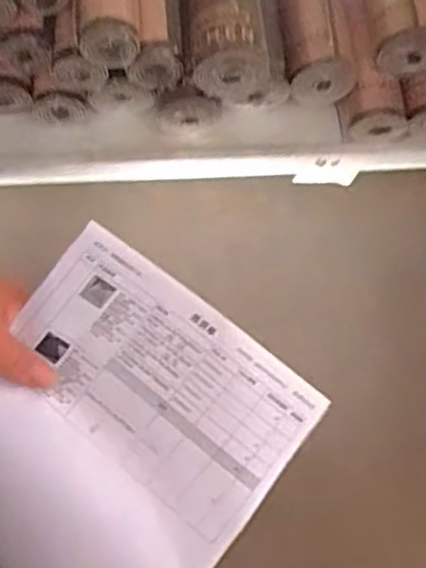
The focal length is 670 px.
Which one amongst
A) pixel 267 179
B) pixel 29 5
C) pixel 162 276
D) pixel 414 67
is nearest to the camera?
pixel 162 276

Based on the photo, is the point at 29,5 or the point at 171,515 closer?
the point at 171,515

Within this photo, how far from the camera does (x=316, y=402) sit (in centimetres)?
49.2

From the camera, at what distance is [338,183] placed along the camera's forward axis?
1.185 metres

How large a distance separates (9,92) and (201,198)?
39.5 centimetres

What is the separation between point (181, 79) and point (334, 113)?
0.259 metres

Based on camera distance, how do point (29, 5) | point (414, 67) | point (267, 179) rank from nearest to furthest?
1. point (29, 5)
2. point (414, 67)
3. point (267, 179)

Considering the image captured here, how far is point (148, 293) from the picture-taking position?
1.523 ft

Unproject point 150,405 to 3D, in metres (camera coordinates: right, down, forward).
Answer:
(-0.044, 0.084, 0.480)

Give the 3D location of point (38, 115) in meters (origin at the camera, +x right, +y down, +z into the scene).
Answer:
(-0.282, -0.272, 1.046)

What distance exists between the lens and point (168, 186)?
3.985 ft

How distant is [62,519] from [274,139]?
2.410ft

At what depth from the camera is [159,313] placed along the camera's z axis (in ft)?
1.542

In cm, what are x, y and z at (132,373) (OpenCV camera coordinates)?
(-5.7, 6.2, 47.6)

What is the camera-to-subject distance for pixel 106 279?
455 millimetres

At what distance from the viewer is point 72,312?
1.519 feet

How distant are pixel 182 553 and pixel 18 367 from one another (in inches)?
6.71

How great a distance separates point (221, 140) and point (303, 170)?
0.512 feet

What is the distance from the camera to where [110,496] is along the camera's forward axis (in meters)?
0.486

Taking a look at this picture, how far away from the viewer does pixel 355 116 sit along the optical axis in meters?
1.049

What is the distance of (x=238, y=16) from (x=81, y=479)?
68.4 cm

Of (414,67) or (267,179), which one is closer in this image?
(414,67)

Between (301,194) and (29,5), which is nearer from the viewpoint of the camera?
(29,5)
